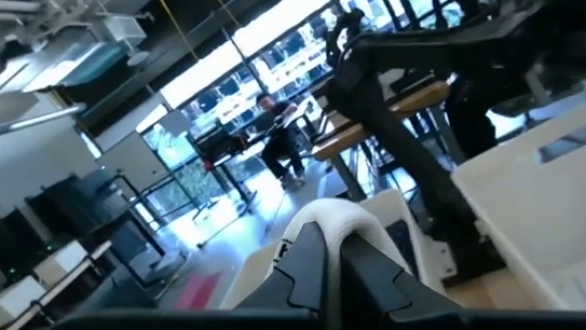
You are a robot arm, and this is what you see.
The camera's distance to the point at column 270, row 17 comes out to 14.0 ft.
The camera's distance to the point at column 180, row 196 comes out to 14.7 ft.
The camera's distance to the point at column 141, row 238 comes out to 12.9 ft.
The camera's distance to the point at column 186, row 70 comes out to 14.6 ft.
